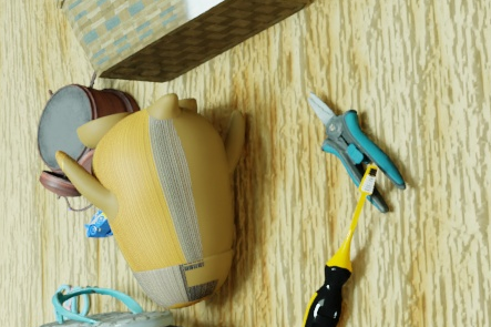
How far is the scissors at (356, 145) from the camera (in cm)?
92.5
